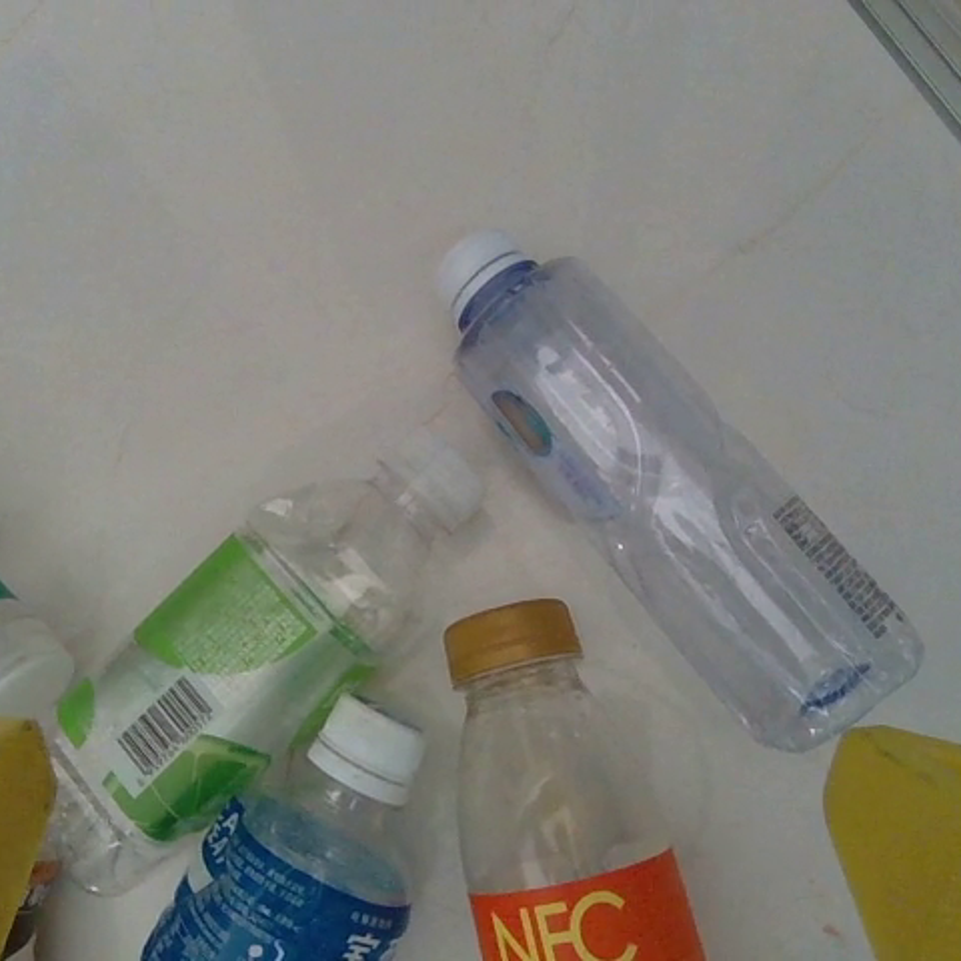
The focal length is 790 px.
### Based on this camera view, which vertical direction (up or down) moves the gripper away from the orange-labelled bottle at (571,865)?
up

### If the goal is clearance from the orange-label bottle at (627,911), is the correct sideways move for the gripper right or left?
left

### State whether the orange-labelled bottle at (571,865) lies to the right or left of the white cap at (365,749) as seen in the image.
right

